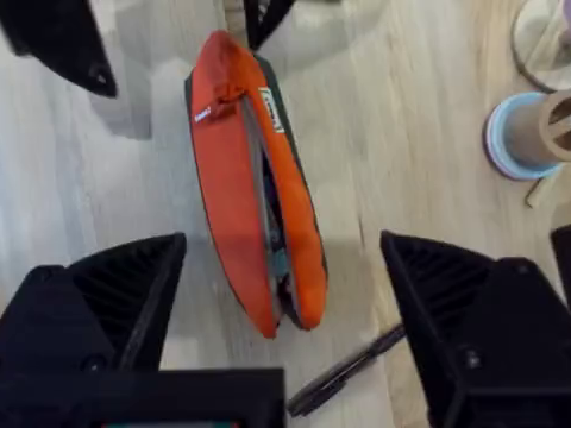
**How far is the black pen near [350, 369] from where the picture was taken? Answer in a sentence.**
The distance from the camera to the black pen near [350, 369] is 384 millimetres.

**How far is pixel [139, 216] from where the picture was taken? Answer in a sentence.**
The distance from the camera to pixel [139, 216] is 367 millimetres.

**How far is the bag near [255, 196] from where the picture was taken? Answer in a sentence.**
The distance from the camera to the bag near [255, 196] is 300 millimetres.

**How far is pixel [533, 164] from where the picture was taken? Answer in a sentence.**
The distance from the camera to pixel [533, 164] is 393 millimetres.

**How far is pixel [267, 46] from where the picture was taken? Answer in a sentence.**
The distance from the camera to pixel [267, 46] is 382 millimetres.

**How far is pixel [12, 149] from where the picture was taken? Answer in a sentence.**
The distance from the camera to pixel [12, 149] is 352 millimetres.

